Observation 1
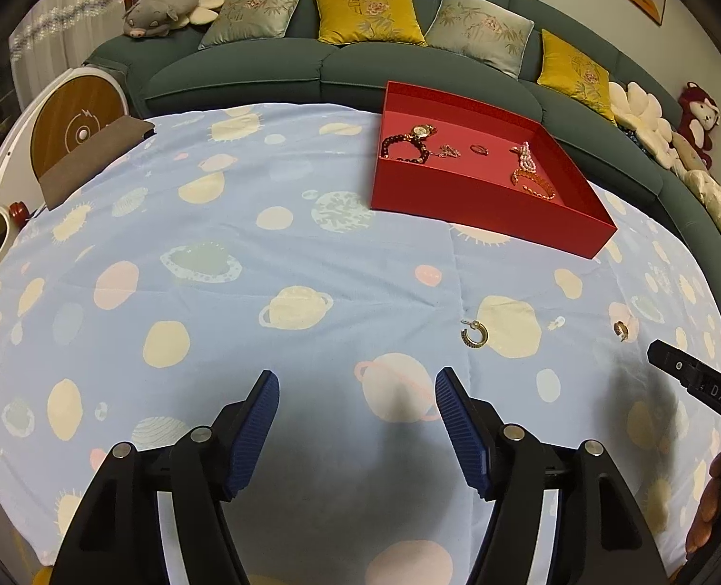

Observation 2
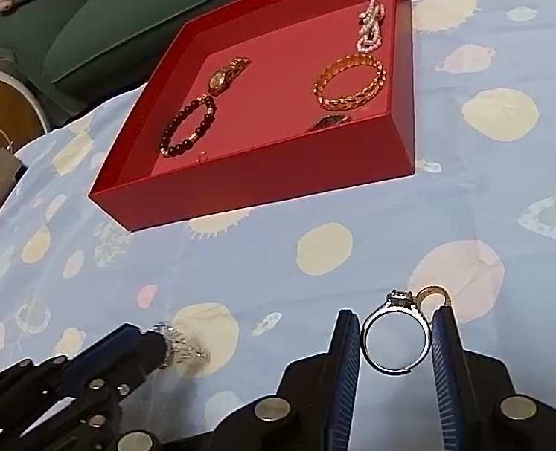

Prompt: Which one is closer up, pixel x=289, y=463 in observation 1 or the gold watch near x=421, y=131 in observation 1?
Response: pixel x=289, y=463 in observation 1

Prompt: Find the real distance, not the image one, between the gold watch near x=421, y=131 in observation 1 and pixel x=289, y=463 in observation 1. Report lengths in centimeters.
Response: About 35.6 centimetres, straight-line.

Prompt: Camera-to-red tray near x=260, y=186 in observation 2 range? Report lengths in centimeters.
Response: Estimated at 28.7 centimetres.

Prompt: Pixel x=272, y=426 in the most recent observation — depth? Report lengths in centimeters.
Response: 7.8 centimetres.

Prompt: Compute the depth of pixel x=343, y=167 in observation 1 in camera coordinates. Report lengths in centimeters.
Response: About 26.9 centimetres from the camera.

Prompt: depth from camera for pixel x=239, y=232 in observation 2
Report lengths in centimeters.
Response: About 30.0 centimetres.

